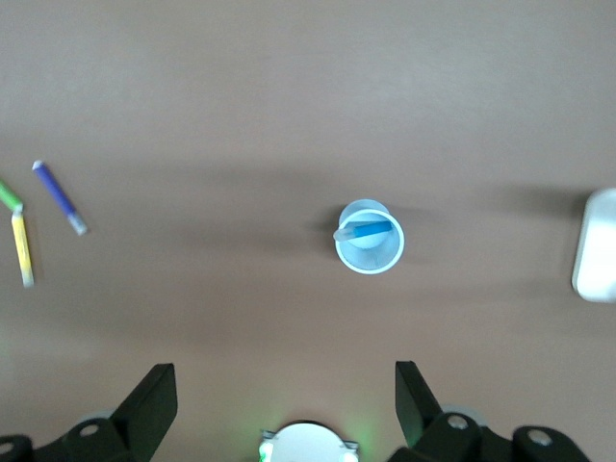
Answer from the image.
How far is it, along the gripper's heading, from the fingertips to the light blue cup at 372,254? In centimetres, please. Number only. 38.6
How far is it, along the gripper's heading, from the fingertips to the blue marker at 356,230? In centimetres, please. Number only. 34.6
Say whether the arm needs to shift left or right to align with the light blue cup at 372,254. right
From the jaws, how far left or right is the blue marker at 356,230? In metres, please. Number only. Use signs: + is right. 0.077
